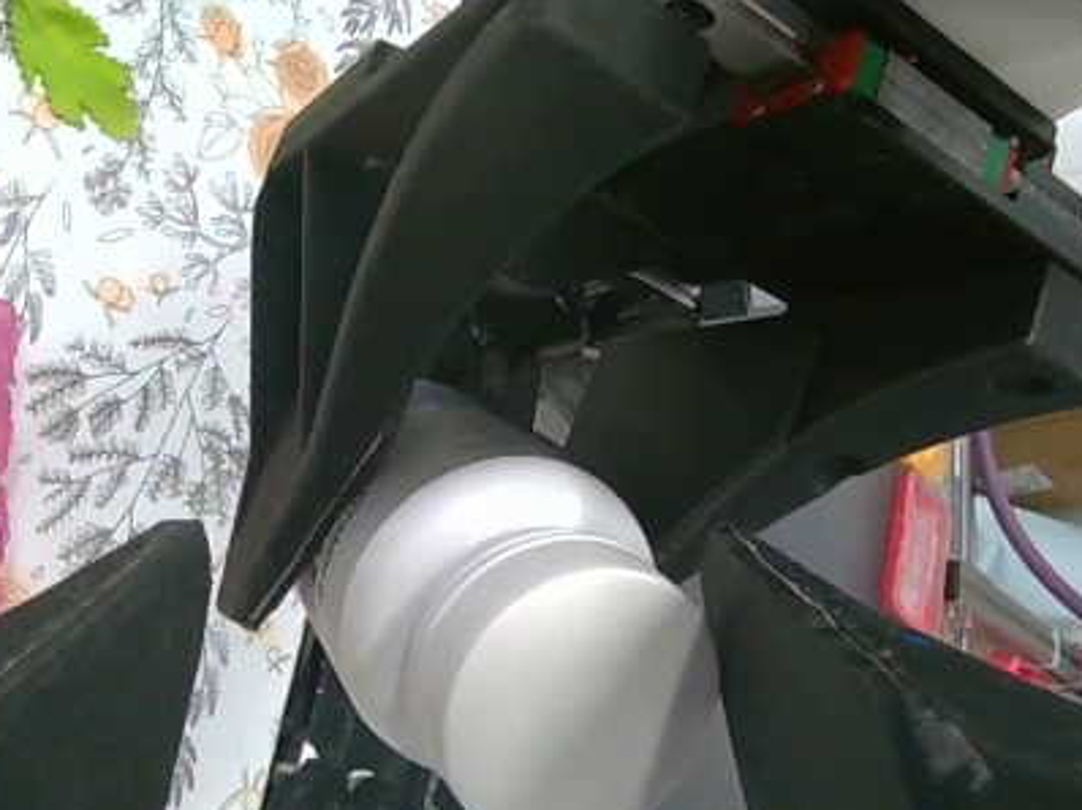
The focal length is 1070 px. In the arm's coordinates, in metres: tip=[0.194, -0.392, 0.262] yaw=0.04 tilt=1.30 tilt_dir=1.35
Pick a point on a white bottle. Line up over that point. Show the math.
White bottle: pixel (507, 640)
Going straight down, the gripper lands at: (455, 549)
Offset right in the picture ≈ -0.007 m, after correcting for the viewing angle (in raw pixels, the point is right of the landing spot)
Offset up in the picture ≈ -0.015 m
Picture right, in the arm's axes = (cos(yaw), sin(yaw)) = (cos(0.04), sin(0.04)) = (0.999, 0.040)
Picture up, in the arm's axes = (-sin(yaw), cos(yaw)) = (-0.040, 0.999)
Move = offset right × picture right + offset up × picture up = -0.007 × (0.999, 0.040) + (-0.015) × (-0.040, 0.999) = (-0.006, -0.015) m
Goal = tip + move = (0.194, -0.392) + (-0.006, -0.015) = (0.188, -0.407) m
Distance to move = √((-0.006)² + (-0.015)²) = 0.016 m
Lined up before moving (within 0.02 m)? 0.016 < 0.02, so yes
